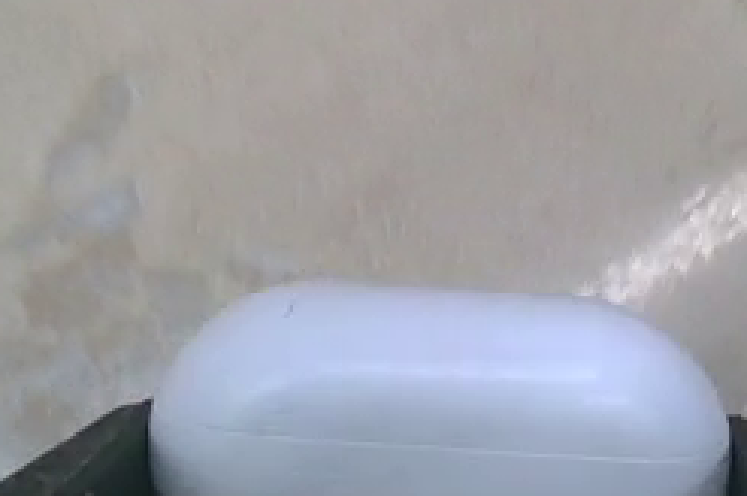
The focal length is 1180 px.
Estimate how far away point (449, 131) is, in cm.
28.2
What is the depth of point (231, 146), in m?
0.28
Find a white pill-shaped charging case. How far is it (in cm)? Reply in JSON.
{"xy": [443, 452], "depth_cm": 12.6}
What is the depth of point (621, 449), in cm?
12.7
